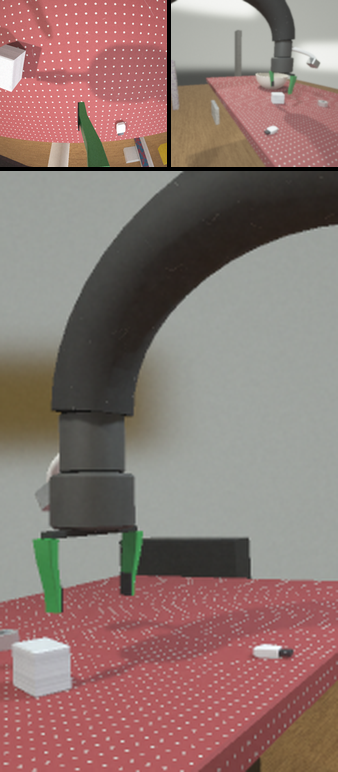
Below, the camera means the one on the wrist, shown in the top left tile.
Looking at the image, is the plug situated on the gripper's left or right? -> Right
Looking at the image, is the block situated on the gripper's left or right? -> Left
how far up or down should you move the gripper, in its own frame, to line up on the plug (centimeters)? -> Down: 10.9 centimetres
How much distance separates the camera from the plug (centimeters)? -> 22.1 centimetres
